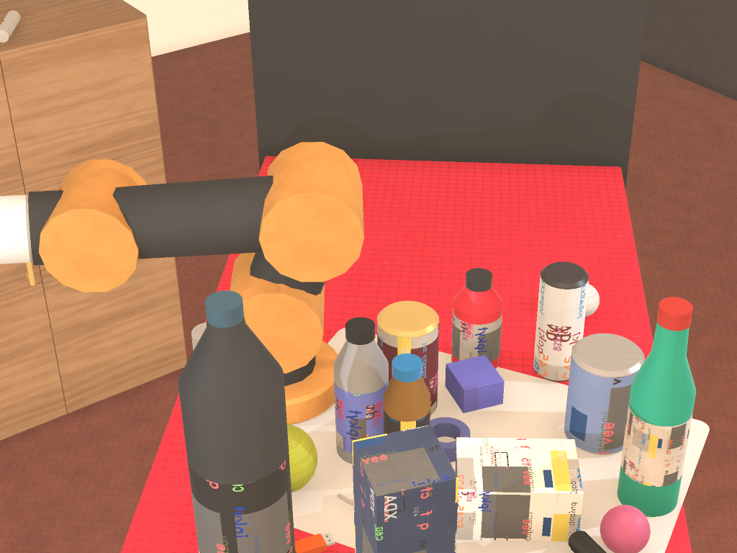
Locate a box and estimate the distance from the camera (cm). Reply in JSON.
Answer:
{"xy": [517, 489], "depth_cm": 112.3}

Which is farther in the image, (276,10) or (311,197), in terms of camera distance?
(276,10)

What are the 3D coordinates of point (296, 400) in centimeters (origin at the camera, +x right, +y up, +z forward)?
(-7.8, -13.4, 128.9)

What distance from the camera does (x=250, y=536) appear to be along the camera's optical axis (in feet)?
3.393

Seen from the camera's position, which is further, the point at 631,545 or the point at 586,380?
the point at 586,380

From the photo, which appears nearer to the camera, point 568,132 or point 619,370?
point 619,370

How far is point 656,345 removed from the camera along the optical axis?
43.21 inches

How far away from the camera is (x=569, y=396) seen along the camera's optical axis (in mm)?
1250

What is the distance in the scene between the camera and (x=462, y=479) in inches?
44.66

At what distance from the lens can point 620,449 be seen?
1.255m

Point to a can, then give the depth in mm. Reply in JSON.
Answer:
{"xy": [600, 392], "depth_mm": 1210}

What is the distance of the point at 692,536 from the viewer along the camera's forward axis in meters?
2.448

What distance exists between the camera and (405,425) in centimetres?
118.3

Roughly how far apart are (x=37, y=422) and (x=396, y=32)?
1484mm

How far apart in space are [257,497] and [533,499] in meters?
0.274

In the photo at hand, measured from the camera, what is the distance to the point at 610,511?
1.129 metres

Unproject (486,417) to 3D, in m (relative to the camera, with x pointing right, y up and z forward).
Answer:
(0.130, -0.155, 1.313)

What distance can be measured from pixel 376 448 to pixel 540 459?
266 mm

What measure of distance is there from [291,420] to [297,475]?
0.412ft
